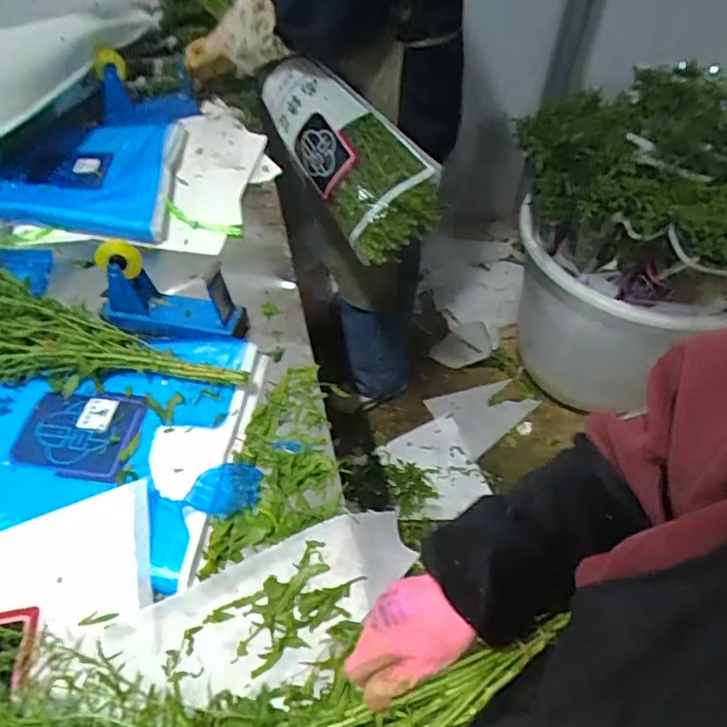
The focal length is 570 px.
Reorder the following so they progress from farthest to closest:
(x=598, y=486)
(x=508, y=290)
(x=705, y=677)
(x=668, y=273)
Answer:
1. (x=508, y=290)
2. (x=668, y=273)
3. (x=598, y=486)
4. (x=705, y=677)

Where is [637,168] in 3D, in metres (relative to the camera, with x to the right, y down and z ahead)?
(0.563, -0.400, 1.175)

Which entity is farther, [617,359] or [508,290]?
[508,290]

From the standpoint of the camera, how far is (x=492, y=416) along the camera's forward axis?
5.650ft

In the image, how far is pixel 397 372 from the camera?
1.667 m

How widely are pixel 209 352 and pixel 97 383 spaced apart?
0.147 m

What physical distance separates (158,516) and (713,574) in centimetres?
55.7

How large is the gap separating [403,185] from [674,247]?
54.5cm

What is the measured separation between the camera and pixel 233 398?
759mm

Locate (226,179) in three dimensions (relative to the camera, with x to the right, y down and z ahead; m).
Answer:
(-0.258, -0.346, 1.077)

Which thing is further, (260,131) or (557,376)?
(557,376)

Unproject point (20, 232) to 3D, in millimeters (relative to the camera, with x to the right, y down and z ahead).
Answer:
(-578, -221, 966)

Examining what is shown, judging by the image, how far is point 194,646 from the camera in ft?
1.854

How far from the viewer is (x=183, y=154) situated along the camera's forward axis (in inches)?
44.01

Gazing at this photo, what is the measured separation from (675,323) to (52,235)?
4.139 ft

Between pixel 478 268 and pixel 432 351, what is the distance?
444 millimetres

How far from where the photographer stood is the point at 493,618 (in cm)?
43.2

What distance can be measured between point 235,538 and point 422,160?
0.709 meters

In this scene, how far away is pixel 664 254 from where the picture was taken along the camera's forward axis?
1.145m

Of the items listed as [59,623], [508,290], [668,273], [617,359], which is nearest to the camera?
[59,623]

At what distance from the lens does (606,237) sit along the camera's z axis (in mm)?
1168

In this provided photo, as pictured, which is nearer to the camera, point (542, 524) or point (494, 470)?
point (542, 524)

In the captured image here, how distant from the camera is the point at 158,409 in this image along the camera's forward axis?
28.84 inches
